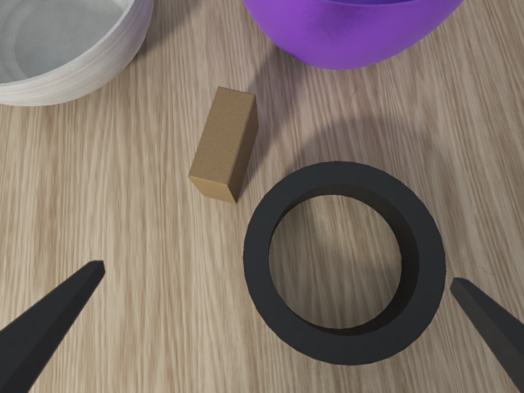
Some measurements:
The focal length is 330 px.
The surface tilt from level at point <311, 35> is 82 degrees.
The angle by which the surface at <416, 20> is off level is 86 degrees.
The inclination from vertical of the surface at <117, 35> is 1 degree.
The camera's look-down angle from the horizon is 76 degrees.
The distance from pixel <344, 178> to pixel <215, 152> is 7 cm.
